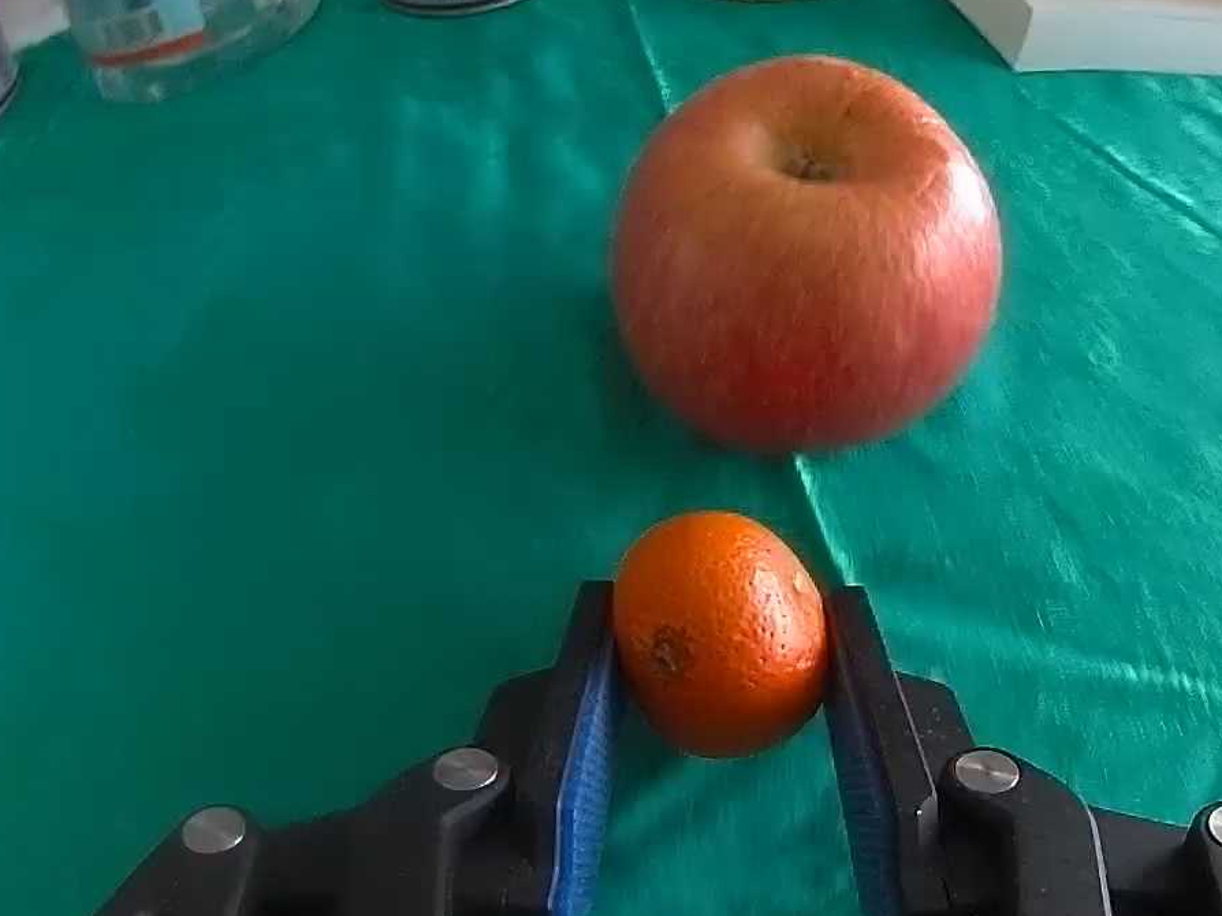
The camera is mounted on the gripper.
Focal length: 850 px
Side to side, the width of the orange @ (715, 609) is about 1 inch.
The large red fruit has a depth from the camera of 5 inches.
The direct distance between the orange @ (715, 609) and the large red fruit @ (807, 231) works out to 2 inches.
